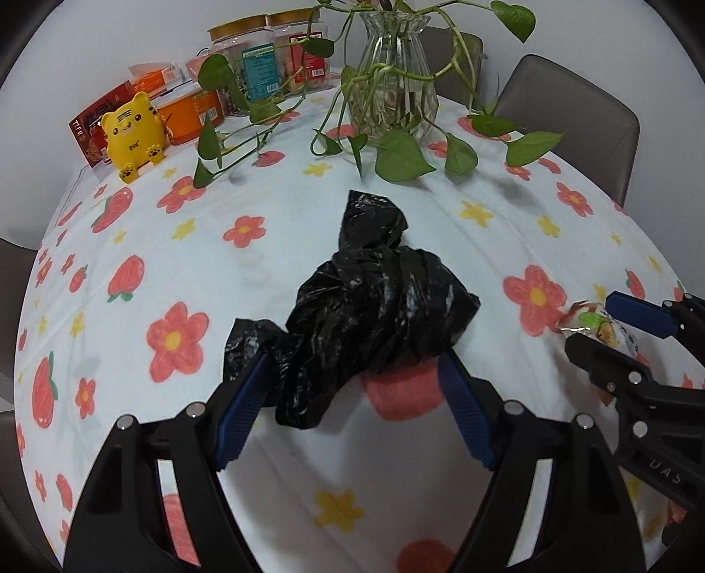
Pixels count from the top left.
Please report the distance between the lens and point <223, 111>. Use inches.
Answer:
Around 13 inches
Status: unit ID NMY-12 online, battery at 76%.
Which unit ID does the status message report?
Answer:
NMY-12
depth from camera for the flowered desk near <185, 246>
Use inches.
Answer:
Around 7 inches
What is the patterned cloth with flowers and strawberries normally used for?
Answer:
It is used to cover and protect a table.
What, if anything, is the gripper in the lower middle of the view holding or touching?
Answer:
It has a crumpled black plastic bag between its blue-padded jaws.
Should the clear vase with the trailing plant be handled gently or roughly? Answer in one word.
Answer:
Gently
Depth reading at point <298, 233>? Use inches.
Answer:
Around 7 inches
Find the depth of point <162, 259>. Use inches.
Answer:
Around 7 inches
